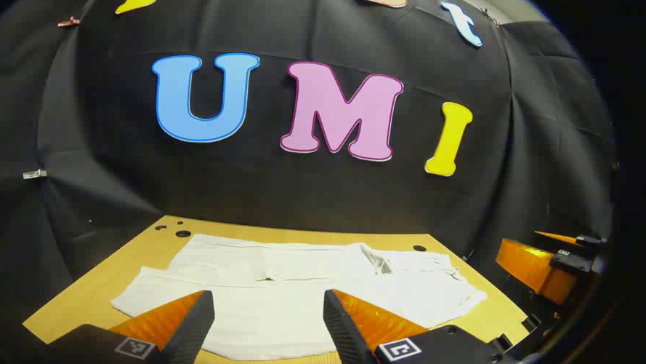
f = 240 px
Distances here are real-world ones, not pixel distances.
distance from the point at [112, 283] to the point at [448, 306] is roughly 765 millimeters
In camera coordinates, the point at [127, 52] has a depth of 400 millimeters.
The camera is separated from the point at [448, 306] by 423 millimeters.
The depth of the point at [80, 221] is 450 millimeters.
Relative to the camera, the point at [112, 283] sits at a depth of 289 millimeters.
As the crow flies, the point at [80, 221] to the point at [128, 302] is 514 millimeters.
